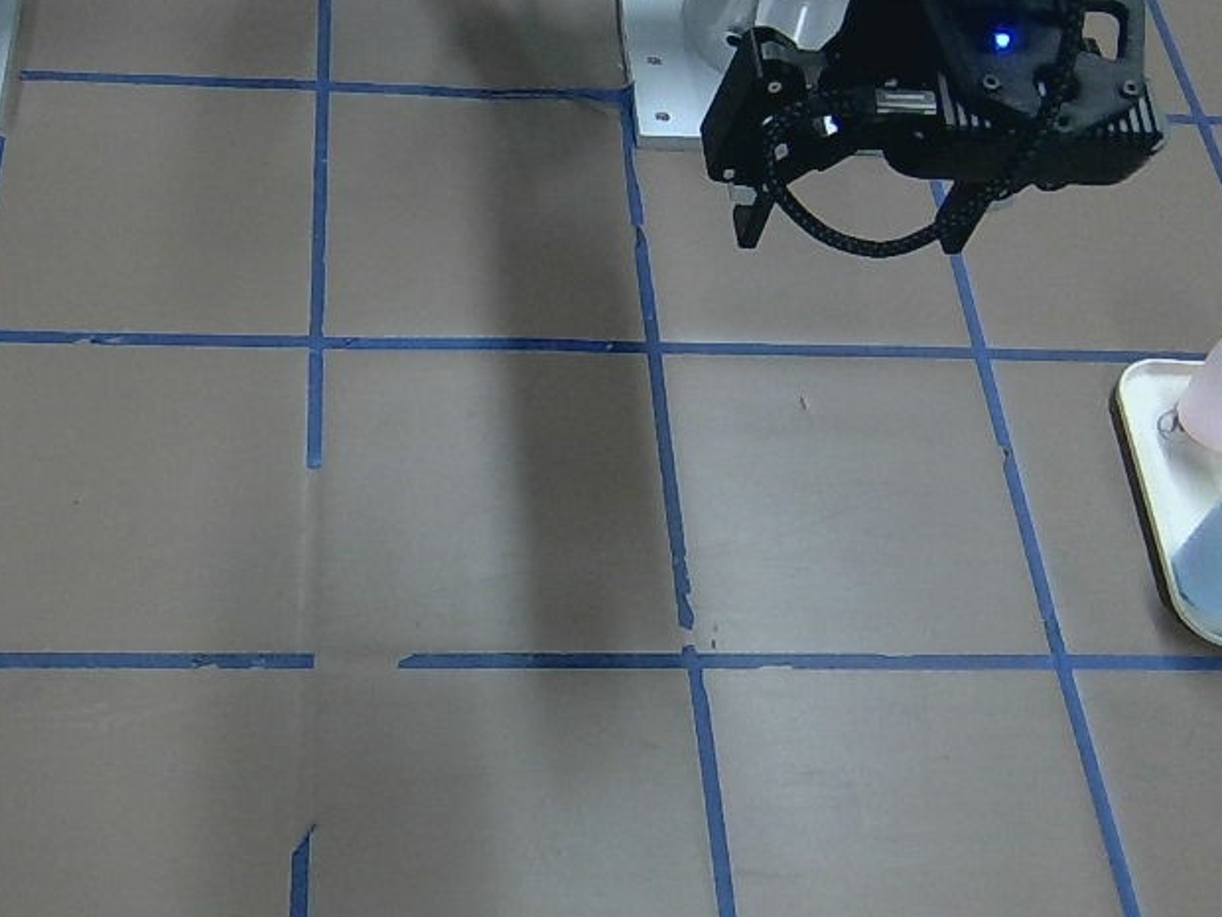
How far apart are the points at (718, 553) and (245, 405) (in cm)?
33.4
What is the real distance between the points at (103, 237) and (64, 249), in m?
0.030
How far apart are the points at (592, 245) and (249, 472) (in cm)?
31.6
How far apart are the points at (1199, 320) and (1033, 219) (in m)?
0.138
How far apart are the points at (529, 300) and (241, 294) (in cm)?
20.8
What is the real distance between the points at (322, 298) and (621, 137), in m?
0.285
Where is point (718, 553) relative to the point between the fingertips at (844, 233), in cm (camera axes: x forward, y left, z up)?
28.9, -0.6, -16.3
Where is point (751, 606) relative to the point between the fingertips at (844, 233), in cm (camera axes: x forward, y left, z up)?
27.0, -2.4, -19.6
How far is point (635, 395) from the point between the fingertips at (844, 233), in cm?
35.0
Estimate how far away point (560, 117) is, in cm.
108.7
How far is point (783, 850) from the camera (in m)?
0.808
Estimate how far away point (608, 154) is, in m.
1.065
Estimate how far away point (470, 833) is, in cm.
80.2
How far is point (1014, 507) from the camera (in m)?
0.936
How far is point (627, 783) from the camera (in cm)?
82.6
